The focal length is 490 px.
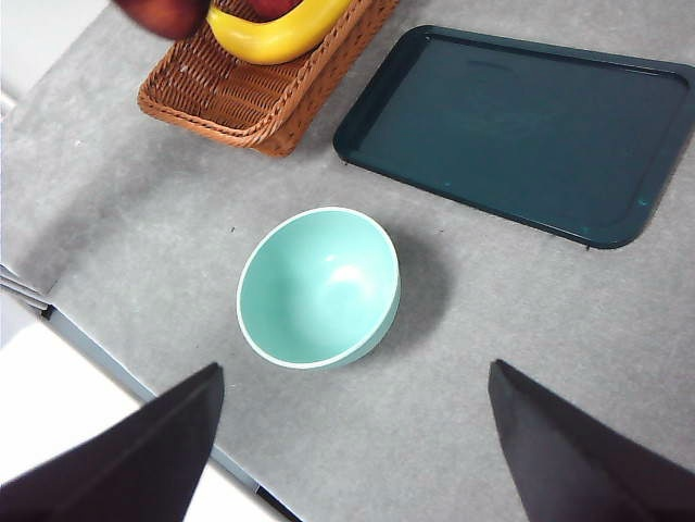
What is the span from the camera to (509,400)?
0.107 m

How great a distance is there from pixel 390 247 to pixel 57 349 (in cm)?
34.8

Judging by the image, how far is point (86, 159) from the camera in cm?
58.7

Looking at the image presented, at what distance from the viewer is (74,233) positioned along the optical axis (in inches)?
21.03

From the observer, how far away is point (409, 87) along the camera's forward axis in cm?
45.5

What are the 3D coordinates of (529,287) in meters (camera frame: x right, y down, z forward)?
(0.120, 0.019, 0.339)

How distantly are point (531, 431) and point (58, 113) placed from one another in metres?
0.743

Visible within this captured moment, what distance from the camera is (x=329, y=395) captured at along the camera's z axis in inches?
13.95

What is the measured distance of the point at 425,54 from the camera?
1.529 ft

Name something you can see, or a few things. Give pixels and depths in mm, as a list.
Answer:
- desk [522, 326]: 329 mm

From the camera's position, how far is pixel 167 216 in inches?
19.51

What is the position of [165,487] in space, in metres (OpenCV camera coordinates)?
(-0.036, 0.043, 0.093)

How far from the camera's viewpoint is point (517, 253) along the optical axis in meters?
0.353

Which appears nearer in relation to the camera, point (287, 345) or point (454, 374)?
point (454, 374)

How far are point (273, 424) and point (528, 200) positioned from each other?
9.85 inches

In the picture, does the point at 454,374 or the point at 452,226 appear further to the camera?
the point at 452,226

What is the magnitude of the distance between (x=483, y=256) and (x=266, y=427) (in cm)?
20.3

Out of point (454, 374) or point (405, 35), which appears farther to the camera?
point (405, 35)
